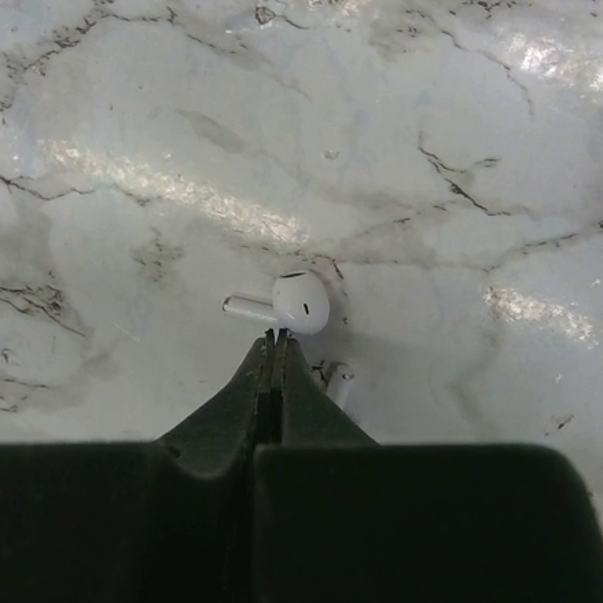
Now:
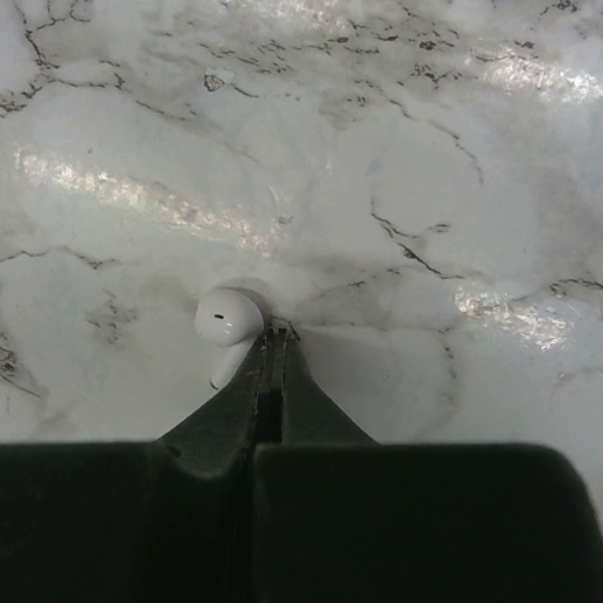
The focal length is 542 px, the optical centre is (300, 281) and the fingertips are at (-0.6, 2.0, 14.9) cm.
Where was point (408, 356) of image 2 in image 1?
[451, 295]
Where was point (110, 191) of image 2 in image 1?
[159, 127]
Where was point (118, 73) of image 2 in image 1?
[171, 7]
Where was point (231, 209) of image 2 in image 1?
[278, 144]
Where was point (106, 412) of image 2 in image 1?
[148, 352]
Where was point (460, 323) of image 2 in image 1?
[506, 261]
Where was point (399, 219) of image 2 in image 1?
[446, 153]
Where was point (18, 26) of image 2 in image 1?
out of view
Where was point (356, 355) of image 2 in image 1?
[399, 294]
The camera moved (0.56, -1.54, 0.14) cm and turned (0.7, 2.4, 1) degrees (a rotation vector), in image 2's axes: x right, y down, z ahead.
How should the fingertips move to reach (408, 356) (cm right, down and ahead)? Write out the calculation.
Match in image 1: (451, 295)
Lens distortion: small
Corrected for the turn = (451, 295) rotated by (-0.7, -2.4, -1) degrees = (427, 299)
Shift in y = 299 - 356 = -57 px
Pixels from centre = 299 - 281 = 18 px
Depth = (focal length × move down - pixels from centre × move ahead) / shift = (542 × (-1.54) - 18 × 0.14) / (-57) = (-834.68 - 2.52) / (-57) = -837.2 / (-57) = 14.7 cm
Right of the camera = (x - centre x) × depth / focal length = (408 - 300) × 14.7 / 542 = 2.9 cm
Down from the camera = (y - centre y) × depth / focal length = (356 - 281) × 14.7 / 542 = 2.0 cm
From the fingertips = (right, down, depth) - fingertips = (2.9, 2.0, 14.7) - (-0.6, 2.0, 14.9) = (3.5, 0.0, -0.2) cm
Is that point where the fingertips would close? maybe
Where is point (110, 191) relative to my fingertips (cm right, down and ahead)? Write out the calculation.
Match in image 1: (159, 127)
Lens distortion: small
Corrected for the turn = (159, 127) rotated by (-0.7, -2.4, -1) degrees = (132, 135)
Shift in y = 135 - 191 = -56 px
Pixels from centre = 135 - 281 = -146 px
Depth = (focal length × move down - pixels from centre × move ahead) / shift = (542 × (-1.54) - (-146) × 0.14) / (-56) = (-834.68 - (-20.44)) / (-56) = -814.24 / (-56) = 14.5 cm
Right of the camera = (x - centre x) × depth / focal length = (110 - 300) × 14.5 / 542 = -5.1 cm
Down from the camera = (y - centre y) × depth / focal length = (191 - 281) × 14.5 / 542 = -2.4 cm
From the fingertips = (right, down, depth) - fingertips = (-5.1, -2.4, 14.5) - (-0.6, 2.0, 14.9) = (-4.5, -4.4, -0.4) cm
Is that point where the fingertips would close? no
